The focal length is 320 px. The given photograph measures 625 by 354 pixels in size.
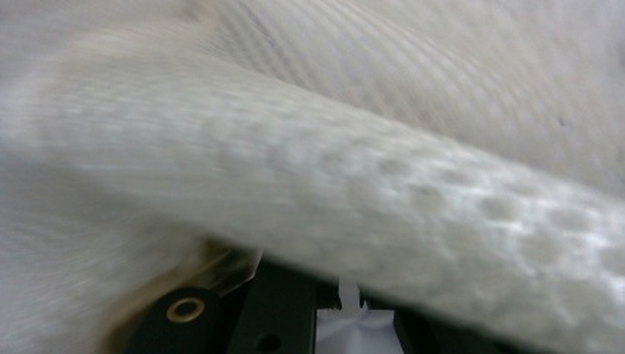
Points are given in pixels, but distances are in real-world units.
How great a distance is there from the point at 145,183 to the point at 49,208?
0.025m

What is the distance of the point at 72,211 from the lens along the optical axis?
0.083 metres

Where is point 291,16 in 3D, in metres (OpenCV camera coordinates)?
(-0.009, -0.064, 0.126)

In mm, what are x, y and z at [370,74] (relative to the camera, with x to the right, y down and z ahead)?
(25, -45, 140)

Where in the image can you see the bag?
[332,177]

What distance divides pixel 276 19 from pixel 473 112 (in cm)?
10.4

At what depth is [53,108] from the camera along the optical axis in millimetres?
84

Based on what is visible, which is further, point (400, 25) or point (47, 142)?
point (400, 25)

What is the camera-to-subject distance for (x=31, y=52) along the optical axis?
8.5 centimetres

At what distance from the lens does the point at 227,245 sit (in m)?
0.087

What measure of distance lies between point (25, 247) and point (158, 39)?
0.221 ft

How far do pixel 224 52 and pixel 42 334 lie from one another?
96 millimetres

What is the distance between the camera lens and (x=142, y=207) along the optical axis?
85 mm

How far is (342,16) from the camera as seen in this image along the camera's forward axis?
0.451 ft

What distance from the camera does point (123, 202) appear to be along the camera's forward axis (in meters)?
0.084

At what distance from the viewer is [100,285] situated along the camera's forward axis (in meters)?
0.083

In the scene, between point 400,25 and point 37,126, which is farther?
point 400,25
